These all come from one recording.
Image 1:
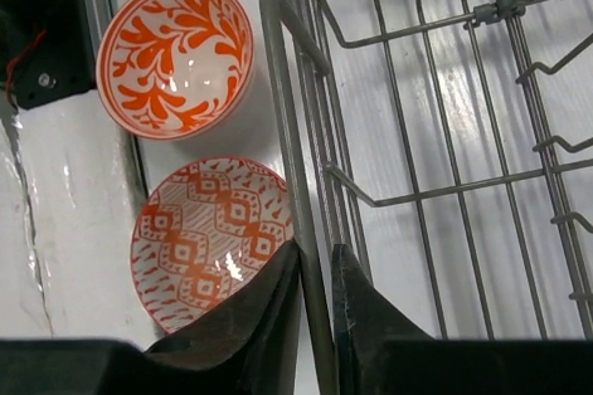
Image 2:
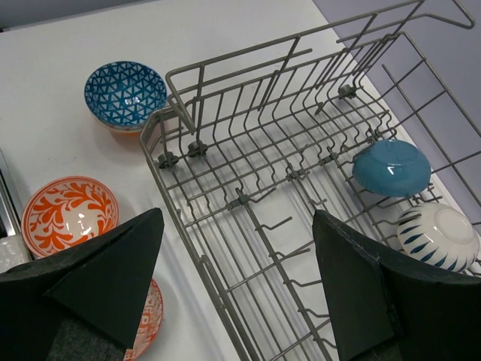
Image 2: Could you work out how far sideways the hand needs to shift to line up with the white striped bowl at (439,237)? To be in line with the white striped bowl at (439,237), the fingertips should slide 27.1 centimetres right.
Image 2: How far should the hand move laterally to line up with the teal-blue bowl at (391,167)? The left/right gap between the gripper fingers and the teal-blue bowl at (391,167) measures 21.8 centimetres right.
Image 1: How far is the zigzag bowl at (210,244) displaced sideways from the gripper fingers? The arm's lateral step to align the jaws with the zigzag bowl at (210,244) is 8.4 centimetres left.
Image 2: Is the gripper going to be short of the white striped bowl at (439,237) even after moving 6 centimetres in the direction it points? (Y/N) Y.
